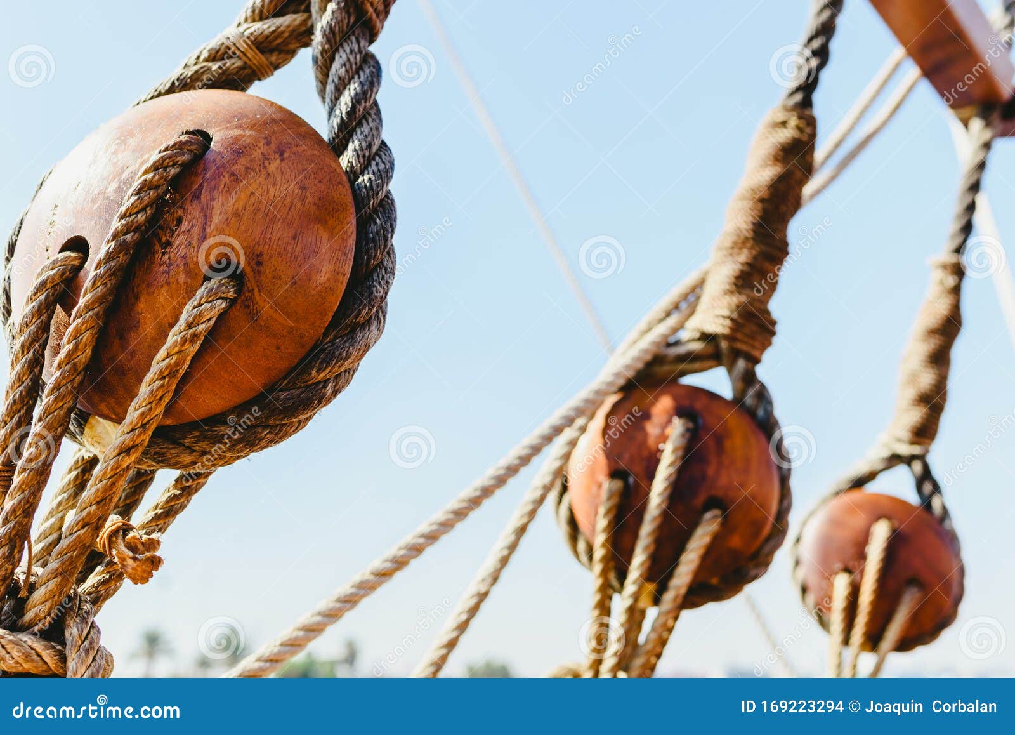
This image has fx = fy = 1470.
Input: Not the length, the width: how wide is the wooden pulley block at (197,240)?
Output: 17.1 cm, roughly.
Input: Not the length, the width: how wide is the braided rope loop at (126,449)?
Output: 1.6 cm, roughly.
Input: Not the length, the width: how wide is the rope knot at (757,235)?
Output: 5.2 cm, roughly.
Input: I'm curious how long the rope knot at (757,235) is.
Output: I'd say 19.4 cm.
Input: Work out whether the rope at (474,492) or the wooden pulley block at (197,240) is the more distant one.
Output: The rope sits farther back.
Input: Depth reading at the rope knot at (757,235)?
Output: Close to 115.9 cm.
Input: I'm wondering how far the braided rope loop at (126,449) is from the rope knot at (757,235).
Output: My estimate is 56.1 cm.
